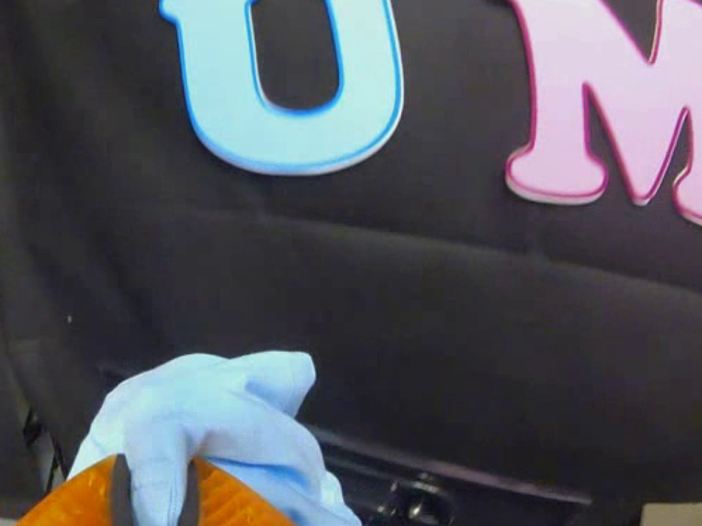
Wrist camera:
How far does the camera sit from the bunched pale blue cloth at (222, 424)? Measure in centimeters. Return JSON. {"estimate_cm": 13.1}
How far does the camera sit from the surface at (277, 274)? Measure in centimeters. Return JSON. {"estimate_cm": 60.4}
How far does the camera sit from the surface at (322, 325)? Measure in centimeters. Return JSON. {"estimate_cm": 60.6}
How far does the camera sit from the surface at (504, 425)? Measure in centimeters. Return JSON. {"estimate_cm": 55.9}
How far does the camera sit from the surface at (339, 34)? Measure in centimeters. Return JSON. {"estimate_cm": 48.0}
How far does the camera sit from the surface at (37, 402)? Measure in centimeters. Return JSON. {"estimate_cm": 76.3}
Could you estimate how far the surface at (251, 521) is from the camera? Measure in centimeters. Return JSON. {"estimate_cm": 9.2}
